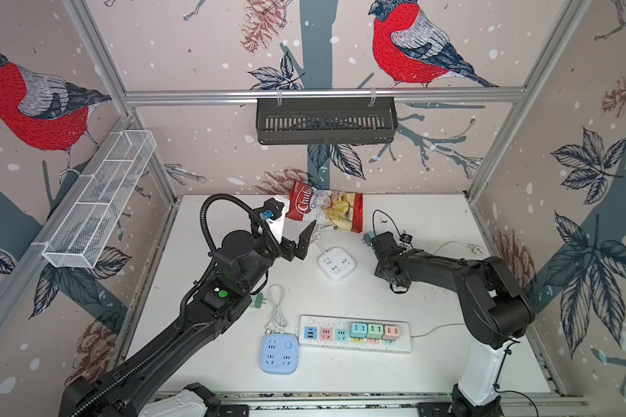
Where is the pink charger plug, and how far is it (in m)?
(391, 332), 0.818 m
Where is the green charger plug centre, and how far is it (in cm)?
(375, 331), 81.8 cm
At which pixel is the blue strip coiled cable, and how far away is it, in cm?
(279, 320), 90.3 cm
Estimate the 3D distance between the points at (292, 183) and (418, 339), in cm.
69.9
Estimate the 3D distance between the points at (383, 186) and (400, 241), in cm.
38.6
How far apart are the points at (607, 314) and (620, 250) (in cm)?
15.0
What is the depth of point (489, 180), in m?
1.170
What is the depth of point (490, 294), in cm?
55.5
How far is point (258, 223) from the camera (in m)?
0.646
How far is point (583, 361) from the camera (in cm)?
76.8
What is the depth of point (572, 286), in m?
0.786
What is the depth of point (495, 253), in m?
1.118
